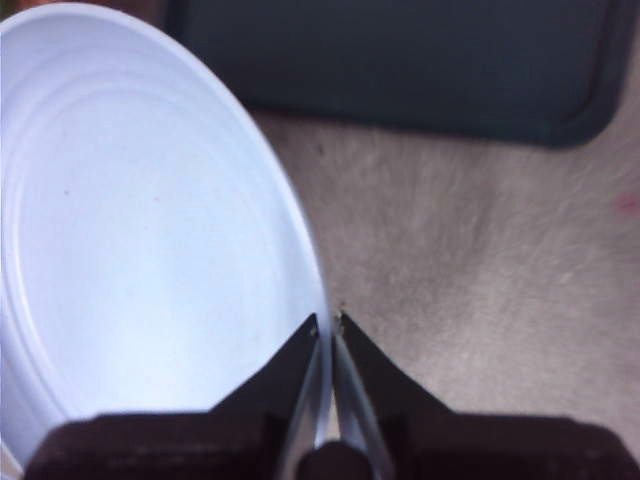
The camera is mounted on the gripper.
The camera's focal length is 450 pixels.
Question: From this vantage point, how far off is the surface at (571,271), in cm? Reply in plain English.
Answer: The estimated depth of the surface at (571,271) from the camera is 22.2 cm.

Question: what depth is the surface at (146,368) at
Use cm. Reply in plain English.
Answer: Along the camera's viewing axis, the surface at (146,368) is 17.9 cm out.

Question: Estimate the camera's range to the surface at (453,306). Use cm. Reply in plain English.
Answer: Measured from the camera, the surface at (453,306) is 23.6 cm away.

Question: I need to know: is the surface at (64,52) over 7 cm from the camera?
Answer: Yes.

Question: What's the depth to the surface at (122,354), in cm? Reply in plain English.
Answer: The depth of the surface at (122,354) is 18.3 cm.

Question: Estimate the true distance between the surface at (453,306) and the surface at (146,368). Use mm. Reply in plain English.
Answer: A straight line from the surface at (453,306) to the surface at (146,368) would be 149 mm long.

